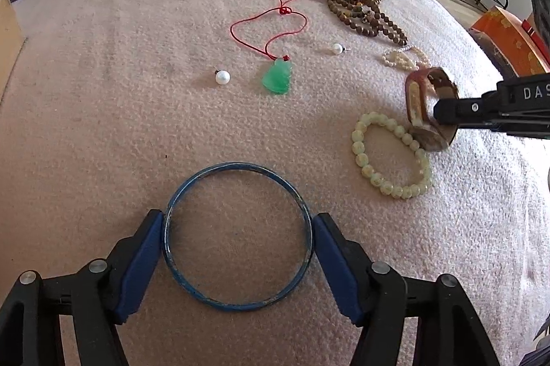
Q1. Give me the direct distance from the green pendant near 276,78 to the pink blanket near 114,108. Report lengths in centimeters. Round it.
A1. About 10 cm.

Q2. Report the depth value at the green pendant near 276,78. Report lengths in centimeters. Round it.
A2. About 16 cm.

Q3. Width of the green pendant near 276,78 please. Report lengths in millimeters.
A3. About 17 mm.

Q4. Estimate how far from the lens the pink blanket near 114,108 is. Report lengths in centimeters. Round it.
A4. About 14 cm.

